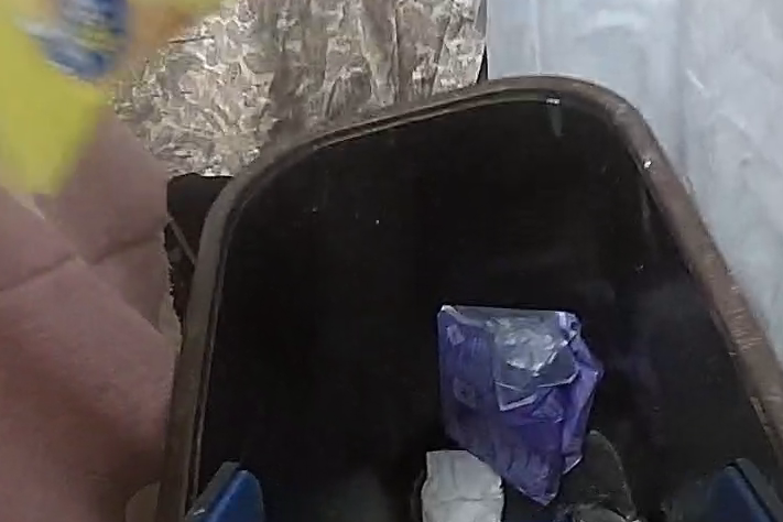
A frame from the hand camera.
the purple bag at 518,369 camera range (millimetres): 423
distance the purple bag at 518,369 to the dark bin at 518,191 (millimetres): 116
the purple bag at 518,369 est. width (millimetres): 100
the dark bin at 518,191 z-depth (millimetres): 376
